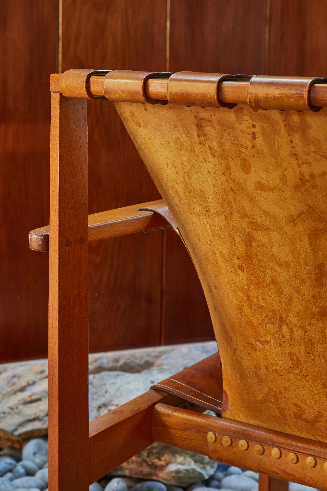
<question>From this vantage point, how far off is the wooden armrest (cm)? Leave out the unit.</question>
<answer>124</answer>
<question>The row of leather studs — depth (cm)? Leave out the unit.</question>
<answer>117</answer>
